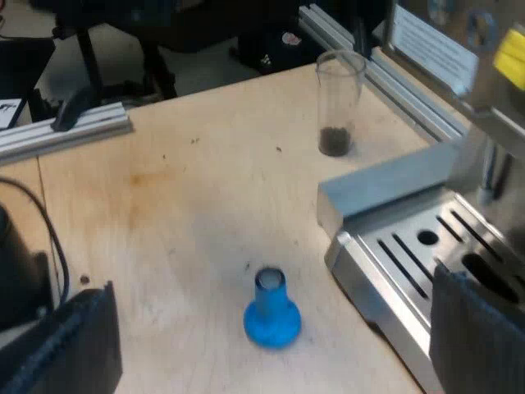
The blue tamper: how wide? Round it.
Maybe 4 centimetres.
What's the camera's distance to the blue tamper? Round it.
Somewhere near 41 centimetres.
How distant is the espresso machine located at (459, 74) from the blue tamper located at (272, 312)? Round it.
23 centimetres or so.
Estimate how far from the lens the espresso machine is. Round it.
27 centimetres, roughly.
